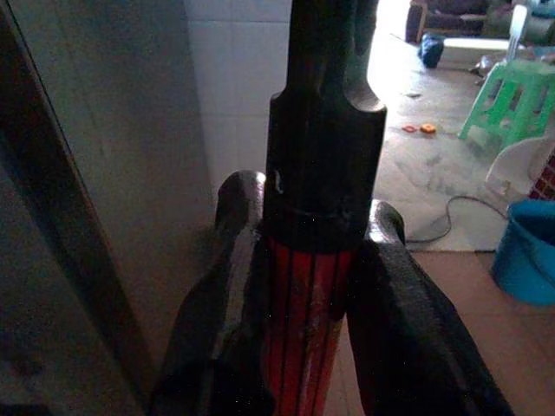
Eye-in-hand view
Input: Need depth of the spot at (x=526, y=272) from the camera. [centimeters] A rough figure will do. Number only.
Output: 98
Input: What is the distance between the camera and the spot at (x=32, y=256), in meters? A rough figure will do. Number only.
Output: 0.35
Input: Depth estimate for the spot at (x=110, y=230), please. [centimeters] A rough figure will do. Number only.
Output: 38
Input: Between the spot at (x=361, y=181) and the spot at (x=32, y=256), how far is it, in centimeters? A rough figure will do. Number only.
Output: 39
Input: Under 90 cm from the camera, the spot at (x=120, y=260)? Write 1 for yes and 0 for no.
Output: 1
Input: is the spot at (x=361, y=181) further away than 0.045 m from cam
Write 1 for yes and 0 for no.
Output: 1
